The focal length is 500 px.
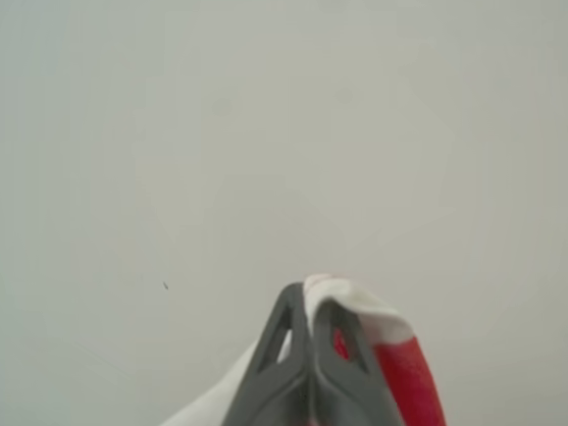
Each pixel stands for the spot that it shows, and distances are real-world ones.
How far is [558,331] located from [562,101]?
0.603 ft

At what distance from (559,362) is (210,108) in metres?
0.381

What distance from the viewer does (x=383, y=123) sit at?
44.4cm

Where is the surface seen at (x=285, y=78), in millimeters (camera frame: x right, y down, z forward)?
(2, -116, 461)

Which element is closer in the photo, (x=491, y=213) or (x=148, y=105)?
(x=491, y=213)

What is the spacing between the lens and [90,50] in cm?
51.1

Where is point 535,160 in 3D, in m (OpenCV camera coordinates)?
(0.201, -0.043, 0.394)

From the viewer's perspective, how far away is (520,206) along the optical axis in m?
0.401

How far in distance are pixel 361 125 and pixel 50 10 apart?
0.314m

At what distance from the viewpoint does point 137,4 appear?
48.4cm

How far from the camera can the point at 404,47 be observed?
1.395 ft

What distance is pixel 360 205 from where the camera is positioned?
1.529 ft

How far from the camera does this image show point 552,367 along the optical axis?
1.285 ft

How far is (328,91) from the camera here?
17.83 inches

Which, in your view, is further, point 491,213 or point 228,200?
point 228,200

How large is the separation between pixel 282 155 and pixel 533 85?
22.0 centimetres

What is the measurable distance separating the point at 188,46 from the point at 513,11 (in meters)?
0.273

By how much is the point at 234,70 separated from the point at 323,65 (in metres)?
0.081

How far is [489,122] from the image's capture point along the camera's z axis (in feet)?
1.340

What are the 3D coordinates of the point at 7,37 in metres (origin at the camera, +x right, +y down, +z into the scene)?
(-0.271, -0.171, 0.542)
